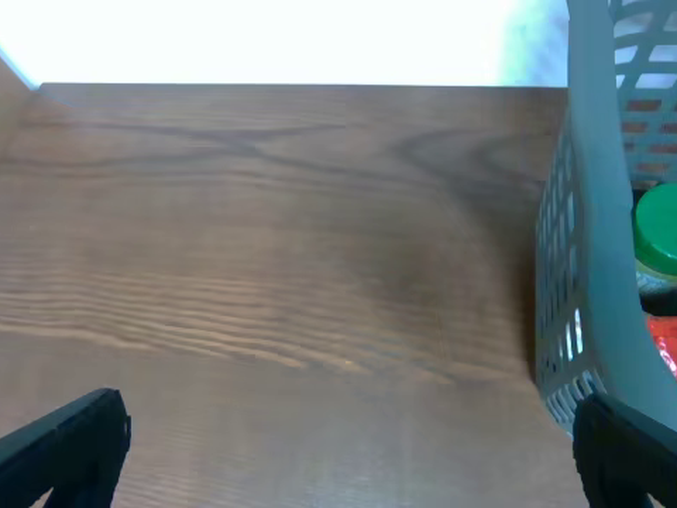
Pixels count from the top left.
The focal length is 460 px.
How much distance separates the camera from the surface at (3, 415)? Report lengths in centimetres. Return JSON.

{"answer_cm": 45.7}

What's the camera's distance to the surface at (608, 249)? Report lengths in centimetres. Return JSON.

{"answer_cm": 15.5}

Depth to the surface at (161, 33), please. Report lengths in centimetres. Return JSON.

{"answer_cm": 54.8}

Need the closer of the surface at (274, 480) and the surface at (251, 151) to the camera. Return JSON.

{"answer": "surface at (274, 480)"}

The surface at (309, 119) — depth? Report lengths in centimetres. Return JSON.

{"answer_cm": 56.3}

